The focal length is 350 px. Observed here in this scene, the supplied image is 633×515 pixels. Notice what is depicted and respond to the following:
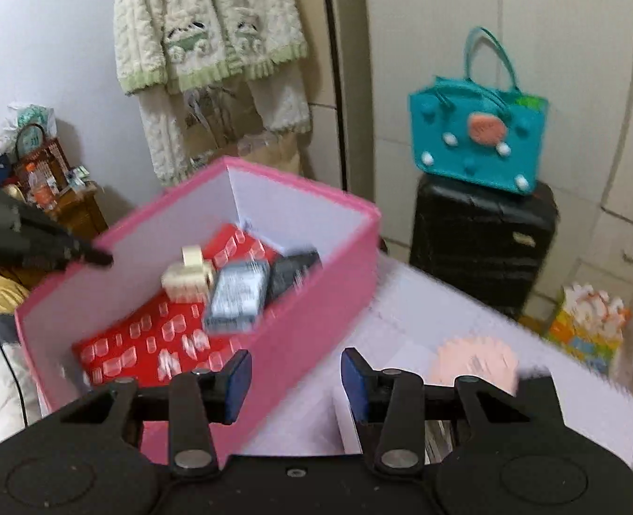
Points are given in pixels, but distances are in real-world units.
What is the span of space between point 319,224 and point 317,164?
1.093 metres

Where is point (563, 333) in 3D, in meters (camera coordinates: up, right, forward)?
(-0.214, 0.758, 0.856)

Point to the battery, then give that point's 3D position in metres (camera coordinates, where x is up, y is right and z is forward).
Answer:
(290, 273), at (-0.016, -0.027, 0.361)

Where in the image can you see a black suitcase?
(484,245)

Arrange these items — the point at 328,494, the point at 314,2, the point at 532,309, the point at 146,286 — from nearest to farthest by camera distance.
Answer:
the point at 328,494, the point at 146,286, the point at 314,2, the point at 532,309

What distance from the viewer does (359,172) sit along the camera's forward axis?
1363mm

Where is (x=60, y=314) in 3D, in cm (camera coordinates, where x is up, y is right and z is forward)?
(-5.2, -24.9, 27.2)

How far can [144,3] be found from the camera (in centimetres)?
64.0

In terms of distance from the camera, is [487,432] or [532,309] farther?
[532,309]

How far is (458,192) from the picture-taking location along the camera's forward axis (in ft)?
2.459

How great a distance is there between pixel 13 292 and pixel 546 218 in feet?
4.976

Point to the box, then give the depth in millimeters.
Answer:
[300, 329], 245 millimeters

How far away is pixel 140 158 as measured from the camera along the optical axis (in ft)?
4.749

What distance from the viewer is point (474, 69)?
2.378 ft

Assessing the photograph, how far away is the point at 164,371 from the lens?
287 mm

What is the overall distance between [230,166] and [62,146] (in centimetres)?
123.4

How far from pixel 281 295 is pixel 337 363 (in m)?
0.088

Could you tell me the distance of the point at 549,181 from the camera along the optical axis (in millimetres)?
778

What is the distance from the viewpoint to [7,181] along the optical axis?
85.2 centimetres

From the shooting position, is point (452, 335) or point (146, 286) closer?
point (452, 335)
